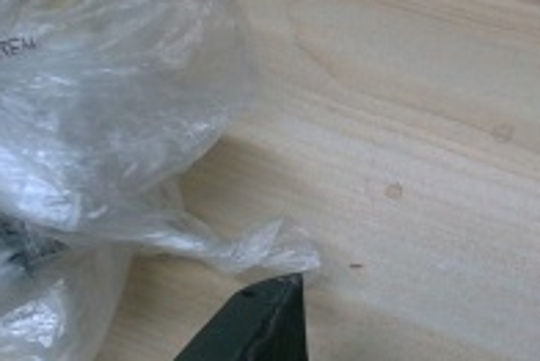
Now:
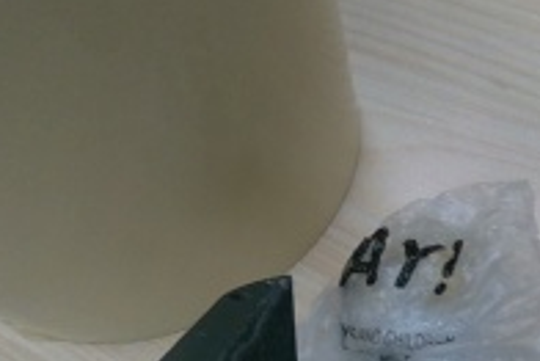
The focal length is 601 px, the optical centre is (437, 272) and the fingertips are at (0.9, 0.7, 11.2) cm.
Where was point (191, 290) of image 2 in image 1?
out of view
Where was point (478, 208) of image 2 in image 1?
out of view
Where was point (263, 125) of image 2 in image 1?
out of view
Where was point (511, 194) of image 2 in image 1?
out of view
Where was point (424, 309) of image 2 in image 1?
[1, 16]
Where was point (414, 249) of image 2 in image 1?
out of view
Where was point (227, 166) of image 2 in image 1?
out of view
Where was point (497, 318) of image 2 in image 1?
[101, 21]
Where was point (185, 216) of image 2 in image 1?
out of view
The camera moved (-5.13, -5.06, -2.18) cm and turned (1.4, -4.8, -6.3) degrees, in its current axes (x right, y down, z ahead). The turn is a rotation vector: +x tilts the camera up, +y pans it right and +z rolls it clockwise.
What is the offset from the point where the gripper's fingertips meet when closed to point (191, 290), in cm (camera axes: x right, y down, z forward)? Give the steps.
Same point in image 1: out of view, so can't triangulate
Depth by eye ≈ 15.4 cm
Right of the camera = (x - centre x) * depth / focal length = (191 - 437) * 15.4 / 601 = -6.3 cm
Down from the camera = (y - centre y) * depth / focal length = (290 - 272) * 15.4 / 601 = 0.5 cm
From the fingertips = (right, down, depth) - fingertips = (-6.3, 0.5, 15.4) - (0.9, 0.7, 11.2) = (-7.2, -0.2, 4.2) cm
If I closed now, would that point be between the fingertips? no
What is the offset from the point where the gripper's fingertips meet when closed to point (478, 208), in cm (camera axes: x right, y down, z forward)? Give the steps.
Same point in image 1: out of view, so can't triangulate
Depth by eye ≈ 12.8 cm
Right of the camera = (x - centre x) * depth / focal length = (478 - 437) * 12.8 / 601 = 0.9 cm
Down from the camera = (y - centre y) * depth / focal length = (208 - 272) * 12.8 / 601 = -1.4 cm
From the fingertips = (right, down, depth) - fingertips = (0.9, -1.4, 12.8) - (0.9, 0.7, 11.2) = (0.0, -2.1, 1.6) cm
If I closed now, would that point be between the fingertips? no
